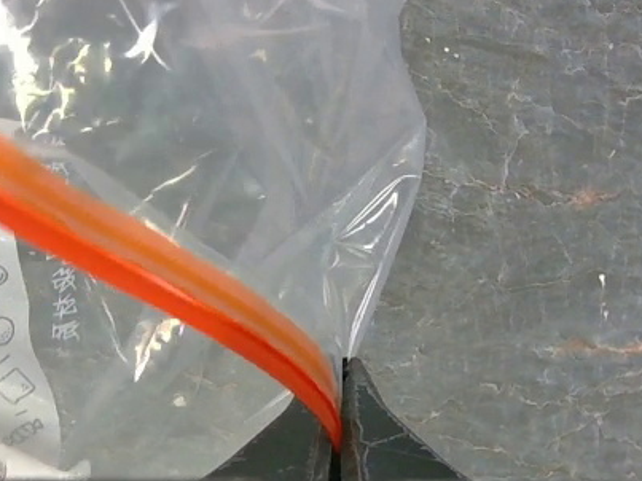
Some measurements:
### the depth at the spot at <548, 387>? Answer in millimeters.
Approx. 402 millimeters.

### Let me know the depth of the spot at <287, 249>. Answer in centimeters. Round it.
Approx. 36 centimeters.

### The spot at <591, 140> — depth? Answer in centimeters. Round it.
Approx. 42 centimeters.

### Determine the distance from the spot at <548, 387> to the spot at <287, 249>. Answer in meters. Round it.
Approx. 0.20 meters.

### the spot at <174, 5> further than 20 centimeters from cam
Yes.

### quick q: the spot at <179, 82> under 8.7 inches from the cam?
No.

